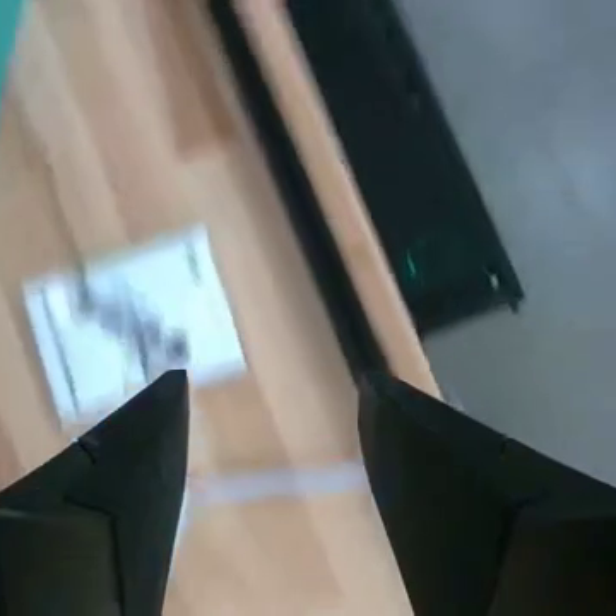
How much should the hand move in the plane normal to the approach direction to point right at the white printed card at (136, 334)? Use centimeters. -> left 6.6 cm, down 7.4 cm
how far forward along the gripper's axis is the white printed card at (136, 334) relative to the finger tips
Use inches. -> around 8.0 in
